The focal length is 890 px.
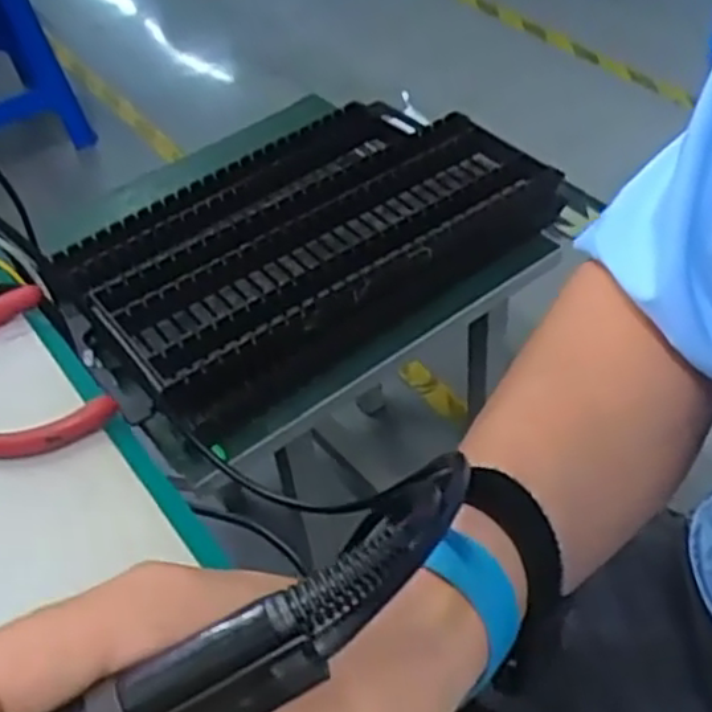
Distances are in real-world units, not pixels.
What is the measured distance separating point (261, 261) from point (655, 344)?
470 mm

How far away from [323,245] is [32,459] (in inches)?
18.77

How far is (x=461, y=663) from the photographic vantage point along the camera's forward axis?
0.238 metres

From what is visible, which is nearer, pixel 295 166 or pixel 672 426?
pixel 672 426

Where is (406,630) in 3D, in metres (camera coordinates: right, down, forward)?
(0.013, 0.070, 0.228)

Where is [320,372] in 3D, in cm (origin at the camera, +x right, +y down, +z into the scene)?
(-2.9, 1.4, 73.8)

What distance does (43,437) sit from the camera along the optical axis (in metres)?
0.342

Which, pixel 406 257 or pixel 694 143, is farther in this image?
pixel 406 257

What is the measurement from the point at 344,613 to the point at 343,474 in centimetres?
92.8

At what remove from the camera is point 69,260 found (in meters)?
0.818

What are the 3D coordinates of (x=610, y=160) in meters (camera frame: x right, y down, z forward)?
(0.526, -0.403, 1.826)

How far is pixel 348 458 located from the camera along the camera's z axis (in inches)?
44.44

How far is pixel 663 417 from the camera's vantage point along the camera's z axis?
13.39 inches

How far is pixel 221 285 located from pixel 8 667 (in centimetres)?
58.0

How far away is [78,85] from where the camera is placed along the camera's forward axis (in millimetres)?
1802

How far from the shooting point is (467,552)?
0.256m

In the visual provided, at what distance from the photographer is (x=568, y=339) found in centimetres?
35.7

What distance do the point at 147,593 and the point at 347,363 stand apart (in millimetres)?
531

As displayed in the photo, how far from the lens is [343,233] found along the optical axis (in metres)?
0.788

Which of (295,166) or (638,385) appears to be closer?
(638,385)

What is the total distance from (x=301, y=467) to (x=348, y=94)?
121.9cm

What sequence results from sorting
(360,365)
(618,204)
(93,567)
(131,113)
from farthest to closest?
(131,113)
(360,365)
(618,204)
(93,567)

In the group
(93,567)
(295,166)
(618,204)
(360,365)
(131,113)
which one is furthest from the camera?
(131,113)
